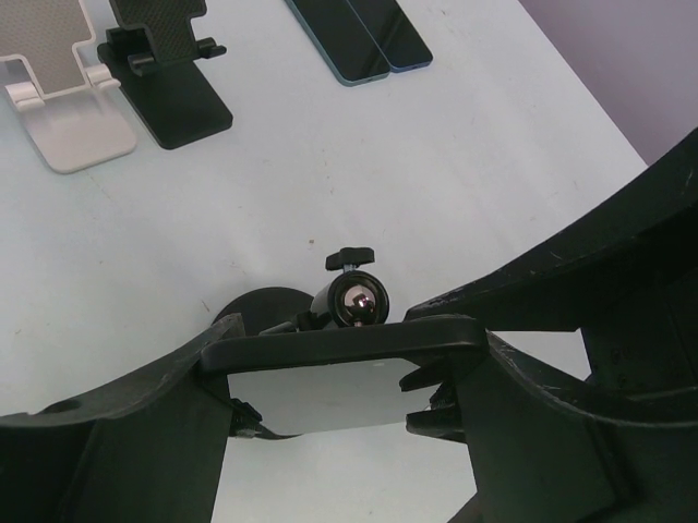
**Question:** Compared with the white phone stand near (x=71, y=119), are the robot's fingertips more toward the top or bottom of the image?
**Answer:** bottom

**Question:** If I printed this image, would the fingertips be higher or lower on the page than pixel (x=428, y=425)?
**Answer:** higher

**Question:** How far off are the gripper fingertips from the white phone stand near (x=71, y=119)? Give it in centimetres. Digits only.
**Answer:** 31.3

